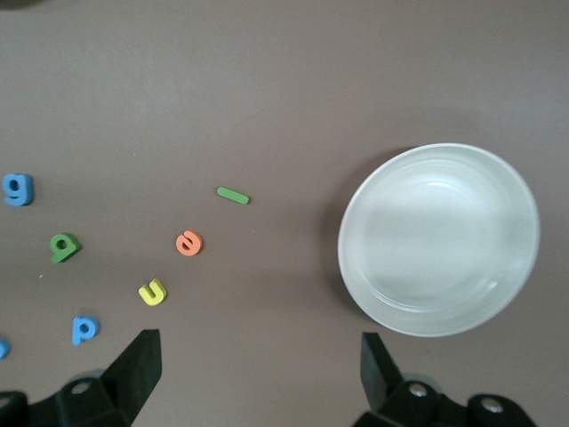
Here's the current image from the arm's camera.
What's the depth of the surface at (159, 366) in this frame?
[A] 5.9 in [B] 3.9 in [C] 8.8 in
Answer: A
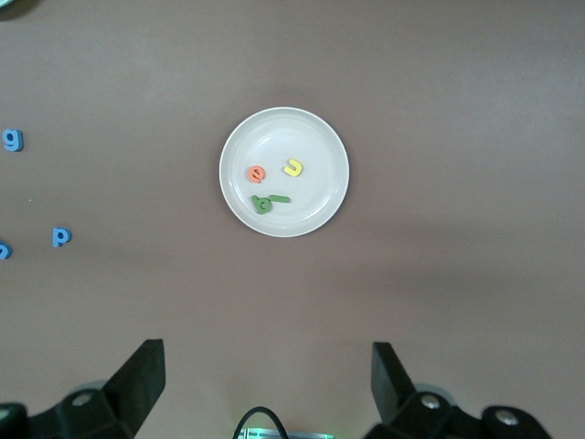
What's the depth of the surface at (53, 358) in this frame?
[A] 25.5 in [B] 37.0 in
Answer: A
